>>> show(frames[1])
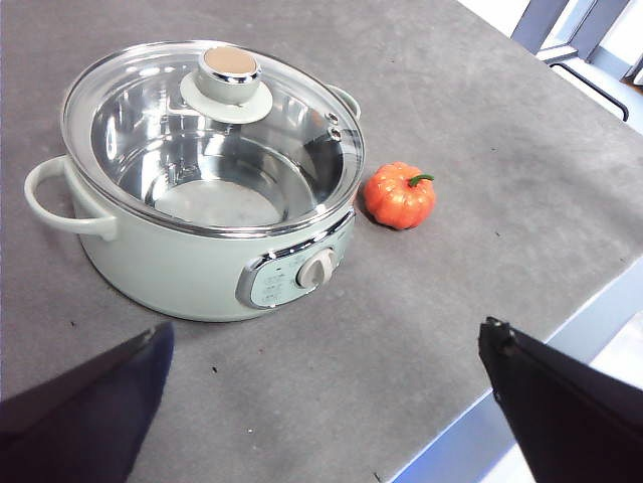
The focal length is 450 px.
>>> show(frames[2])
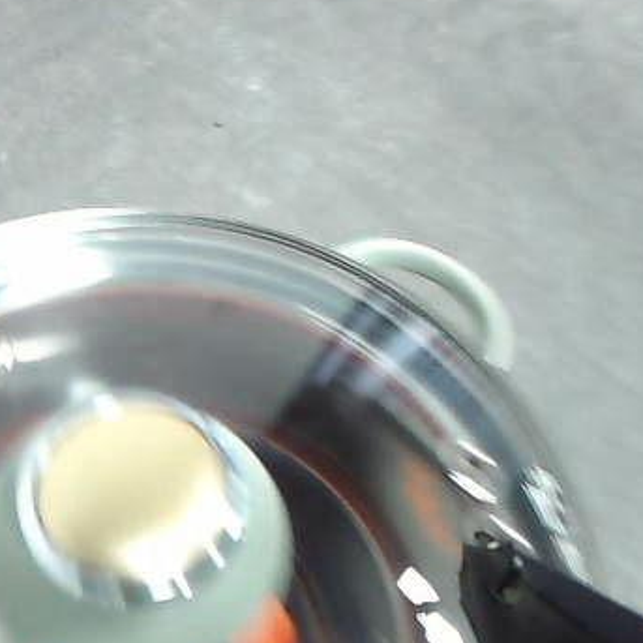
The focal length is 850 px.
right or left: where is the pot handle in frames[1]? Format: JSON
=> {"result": "left"}
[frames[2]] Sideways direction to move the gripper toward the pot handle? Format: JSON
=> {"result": "right"}
